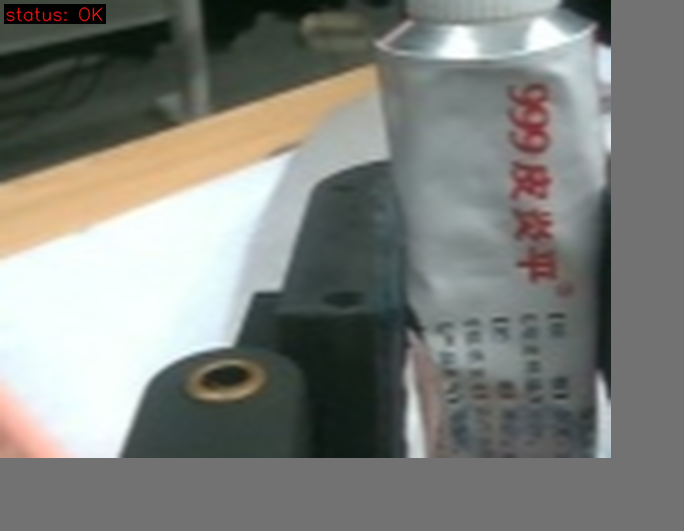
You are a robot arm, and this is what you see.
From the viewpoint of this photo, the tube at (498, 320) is 10 centimetres away.
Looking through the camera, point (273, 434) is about 7 centimetres away.
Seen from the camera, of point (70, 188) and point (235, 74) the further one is point (235, 74).
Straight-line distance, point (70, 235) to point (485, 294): 39 centimetres.
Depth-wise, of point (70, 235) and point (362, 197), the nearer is point (362, 197).
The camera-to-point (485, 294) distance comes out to 10 centimetres.
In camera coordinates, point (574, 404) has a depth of 10 centimetres.
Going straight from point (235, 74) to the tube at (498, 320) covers 214 centimetres.
